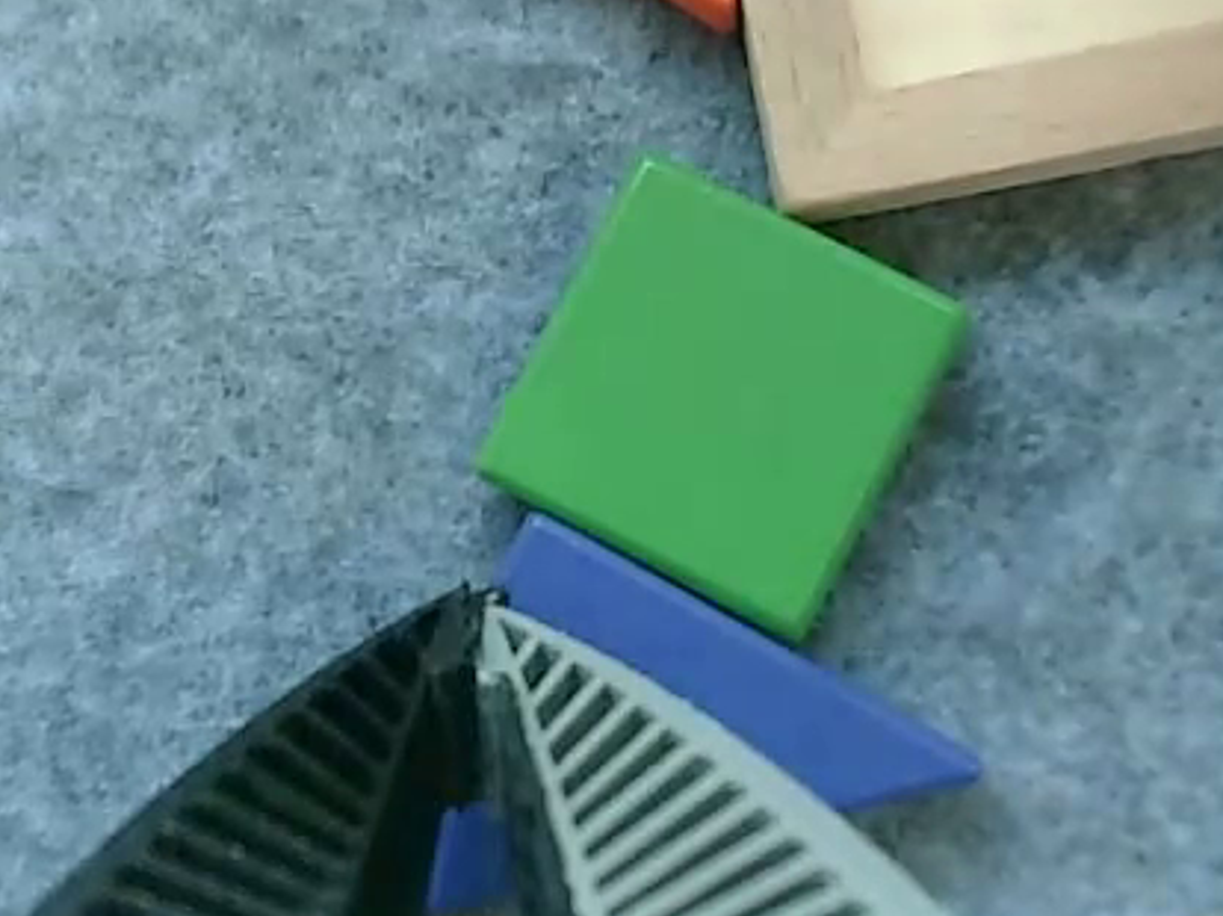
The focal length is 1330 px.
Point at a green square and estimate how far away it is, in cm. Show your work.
Position in the image: (734, 373)
Edges: (559, 308), (887, 479)
Apparent span = √((887 − 559)² + (479 − 308)²) = 370 px
Actual span ≈ 3.5 cm
Distance = focal length × actual span ÷ apparent span = 1330 × 3.5 ÷ 370 = 12.6 cm
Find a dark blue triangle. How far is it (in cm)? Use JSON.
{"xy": [831, 731], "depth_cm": 12.1}
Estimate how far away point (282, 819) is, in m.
0.10
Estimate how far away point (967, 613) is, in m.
0.13
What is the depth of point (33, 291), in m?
0.14
